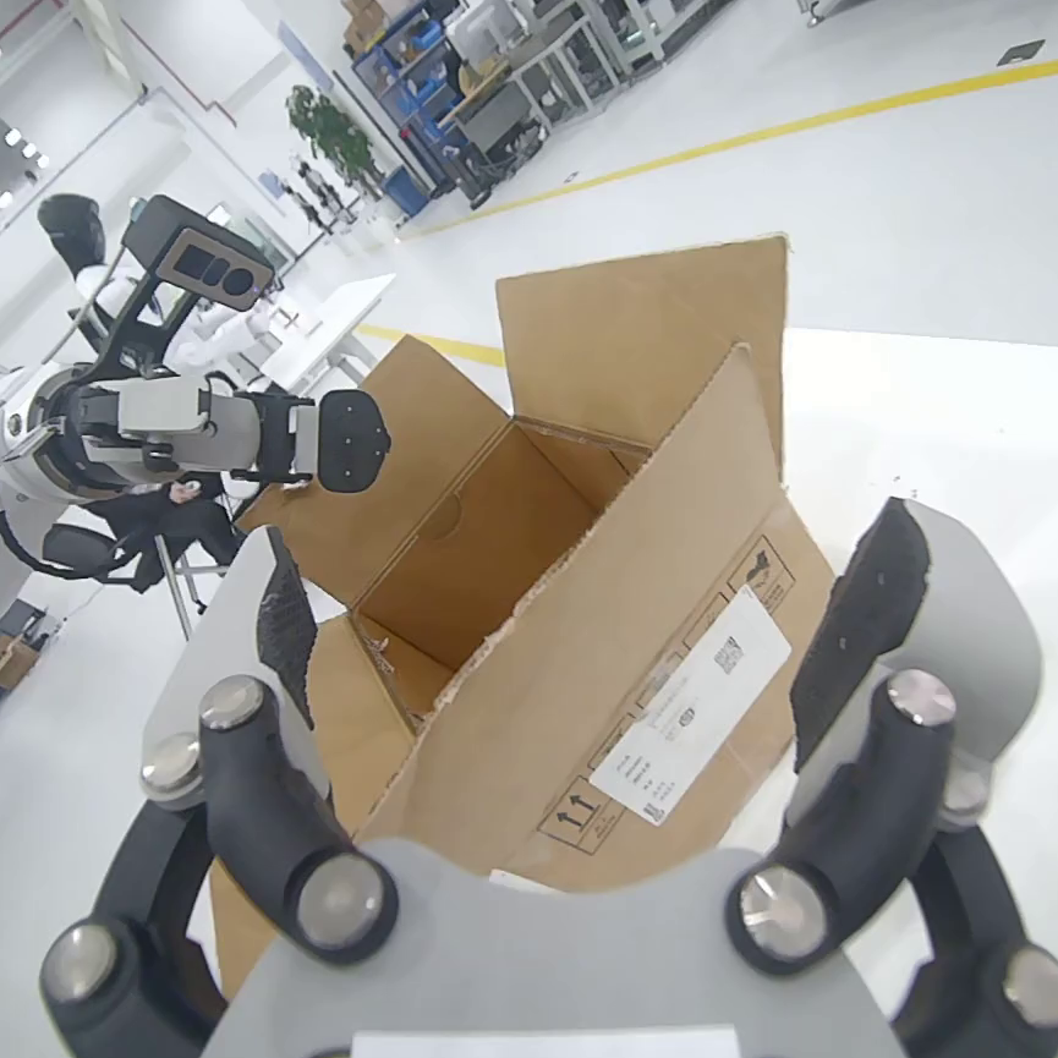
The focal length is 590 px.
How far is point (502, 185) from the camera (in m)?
4.993
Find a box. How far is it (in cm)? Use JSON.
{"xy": [642, 427], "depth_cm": 38.1}
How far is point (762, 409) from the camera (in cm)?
27.4
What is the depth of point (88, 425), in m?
0.254
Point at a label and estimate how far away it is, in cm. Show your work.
Pixel: (648, 772)
Edge pixels: (622, 804), (770, 614)
Size in the image = √((770 − 622)² + (804 − 614)²) = 241 px
Physical size ≈ 12.7 cm
Distance = focal length × physical size / size in the image = 590 × 12.7 / 241 = 31.1 cm
